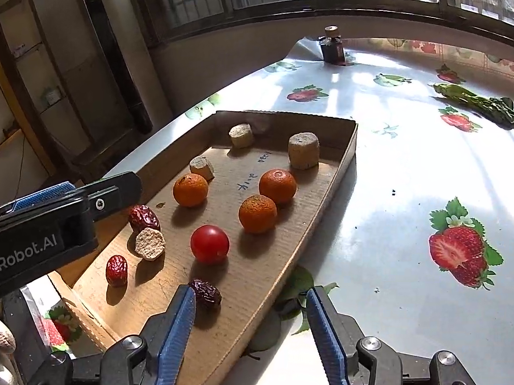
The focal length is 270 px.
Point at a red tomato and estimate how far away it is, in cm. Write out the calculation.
Pixel: (208, 242)
Edges: (190, 244), (229, 244)
Size in the image = 229 − 190 = 39 px
Physical size ≈ 3.0 cm
Depth = focal length × physical size / size in the image = 270 × 3.0 / 39 = 20.8 cm
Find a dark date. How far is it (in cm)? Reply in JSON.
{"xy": [140, 218], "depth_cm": 23.7}
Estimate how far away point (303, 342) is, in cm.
15.5
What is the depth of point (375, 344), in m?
0.074
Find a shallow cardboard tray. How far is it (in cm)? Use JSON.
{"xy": [257, 267], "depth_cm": 20.1}
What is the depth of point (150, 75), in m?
1.631
